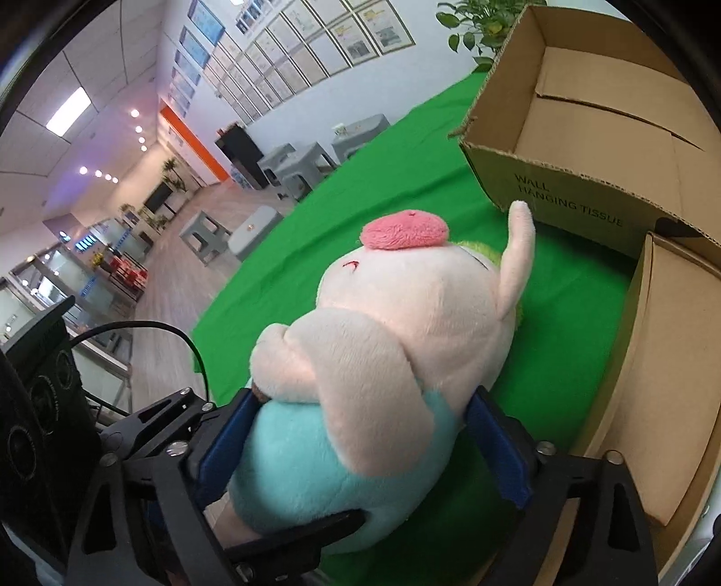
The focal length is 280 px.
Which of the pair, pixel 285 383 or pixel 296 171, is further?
pixel 296 171

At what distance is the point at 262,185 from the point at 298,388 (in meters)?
4.116

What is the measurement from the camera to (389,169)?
0.393m

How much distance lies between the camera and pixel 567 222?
176 mm

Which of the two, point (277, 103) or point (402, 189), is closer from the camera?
point (402, 189)

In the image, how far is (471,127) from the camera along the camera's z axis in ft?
0.634

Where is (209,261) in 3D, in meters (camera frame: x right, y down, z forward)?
(-1.893, -0.670, 3.076)

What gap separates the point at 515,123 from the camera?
0.721 feet

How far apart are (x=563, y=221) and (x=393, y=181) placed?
0.251 m

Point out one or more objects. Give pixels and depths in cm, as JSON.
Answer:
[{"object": "pig", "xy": [388, 361], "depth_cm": 8.5}]

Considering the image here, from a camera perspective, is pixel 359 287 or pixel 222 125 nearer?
pixel 359 287

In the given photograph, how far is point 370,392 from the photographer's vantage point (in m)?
0.081

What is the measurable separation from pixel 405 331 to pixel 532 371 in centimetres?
13.0

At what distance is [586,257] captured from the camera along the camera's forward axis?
7.17 inches

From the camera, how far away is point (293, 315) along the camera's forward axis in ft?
1.097

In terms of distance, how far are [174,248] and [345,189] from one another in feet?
19.028

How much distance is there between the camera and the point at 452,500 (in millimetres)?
142

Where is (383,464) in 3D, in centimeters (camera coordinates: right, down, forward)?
(0.7, 4.8, 8.1)
